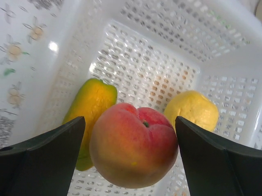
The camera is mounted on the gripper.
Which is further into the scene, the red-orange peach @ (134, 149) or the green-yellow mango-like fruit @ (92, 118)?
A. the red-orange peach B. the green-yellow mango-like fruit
B
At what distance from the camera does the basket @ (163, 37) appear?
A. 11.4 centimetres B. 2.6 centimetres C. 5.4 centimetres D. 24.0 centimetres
D
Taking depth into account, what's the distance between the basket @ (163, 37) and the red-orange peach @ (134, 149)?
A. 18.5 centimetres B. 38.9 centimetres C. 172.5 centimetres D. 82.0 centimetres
A
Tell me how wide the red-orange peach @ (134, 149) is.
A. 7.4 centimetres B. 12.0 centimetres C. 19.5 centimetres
A
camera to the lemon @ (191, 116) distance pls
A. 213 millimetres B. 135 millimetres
A
